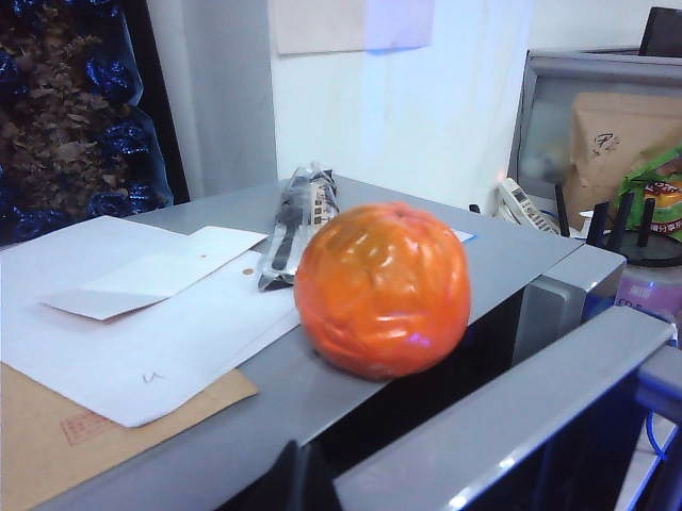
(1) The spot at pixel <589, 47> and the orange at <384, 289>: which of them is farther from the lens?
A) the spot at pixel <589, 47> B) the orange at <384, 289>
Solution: A
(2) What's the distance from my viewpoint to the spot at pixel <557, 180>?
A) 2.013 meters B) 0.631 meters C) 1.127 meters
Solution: C
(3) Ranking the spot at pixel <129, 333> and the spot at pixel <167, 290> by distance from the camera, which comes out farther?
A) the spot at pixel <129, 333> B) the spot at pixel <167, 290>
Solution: B
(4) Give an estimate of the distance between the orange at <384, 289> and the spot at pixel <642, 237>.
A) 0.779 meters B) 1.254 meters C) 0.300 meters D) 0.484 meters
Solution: A
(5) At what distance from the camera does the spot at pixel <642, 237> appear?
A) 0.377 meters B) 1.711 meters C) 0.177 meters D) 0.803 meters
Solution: D
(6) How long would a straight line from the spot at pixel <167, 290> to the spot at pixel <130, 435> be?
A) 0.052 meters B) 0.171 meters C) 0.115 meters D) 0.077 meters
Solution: C
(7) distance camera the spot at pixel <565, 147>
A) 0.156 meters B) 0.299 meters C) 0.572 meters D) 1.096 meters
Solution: D
